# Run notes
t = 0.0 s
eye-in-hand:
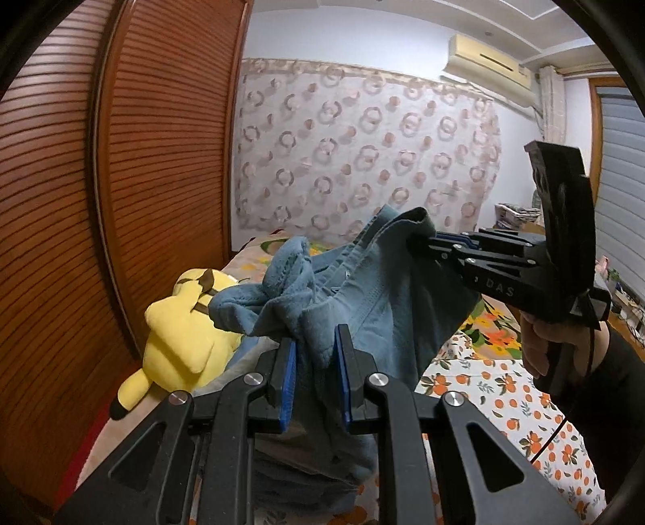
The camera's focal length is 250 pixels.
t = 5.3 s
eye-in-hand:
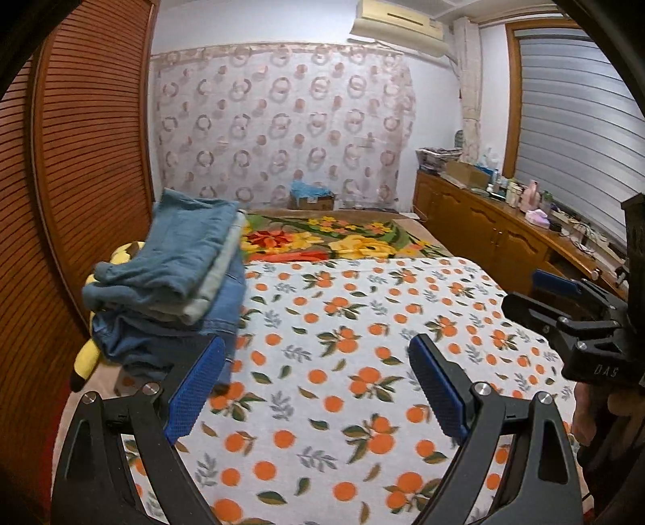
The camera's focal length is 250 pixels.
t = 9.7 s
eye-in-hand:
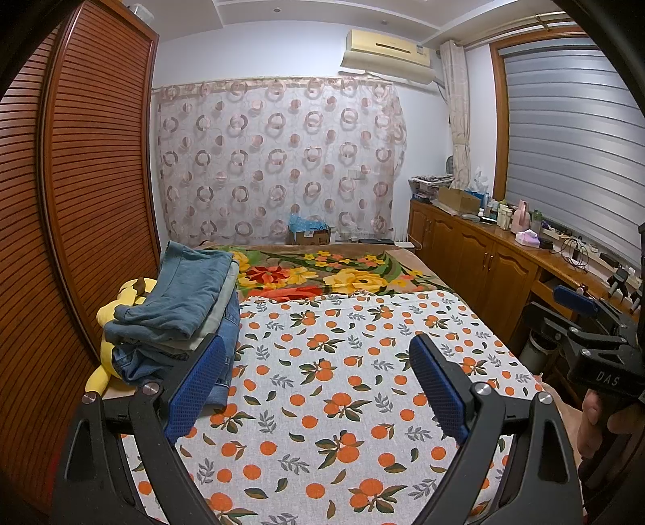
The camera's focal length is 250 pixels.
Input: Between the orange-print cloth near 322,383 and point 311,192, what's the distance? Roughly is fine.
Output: About 195 centimetres.
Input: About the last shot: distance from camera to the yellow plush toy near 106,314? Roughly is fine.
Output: About 49 centimetres.
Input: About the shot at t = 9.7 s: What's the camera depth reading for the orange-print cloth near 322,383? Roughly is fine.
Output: About 33 centimetres.
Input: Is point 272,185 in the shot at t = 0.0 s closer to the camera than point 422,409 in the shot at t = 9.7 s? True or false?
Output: False.
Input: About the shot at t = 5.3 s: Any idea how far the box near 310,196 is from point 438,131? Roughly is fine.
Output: About 140 centimetres.
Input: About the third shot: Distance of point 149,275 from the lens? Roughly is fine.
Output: About 108 centimetres.
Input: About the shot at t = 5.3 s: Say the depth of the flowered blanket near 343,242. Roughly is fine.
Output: About 117 centimetres.
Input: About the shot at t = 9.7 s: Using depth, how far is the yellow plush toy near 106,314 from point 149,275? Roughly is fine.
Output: About 67 centimetres.
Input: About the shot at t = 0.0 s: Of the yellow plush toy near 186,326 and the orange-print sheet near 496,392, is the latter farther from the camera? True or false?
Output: False.
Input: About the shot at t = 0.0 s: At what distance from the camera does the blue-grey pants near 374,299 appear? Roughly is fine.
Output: About 15 centimetres.
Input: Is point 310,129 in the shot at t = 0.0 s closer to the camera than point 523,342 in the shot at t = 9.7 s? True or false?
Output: False.
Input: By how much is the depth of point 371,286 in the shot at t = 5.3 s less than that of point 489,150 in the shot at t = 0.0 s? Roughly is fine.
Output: 112 centimetres.
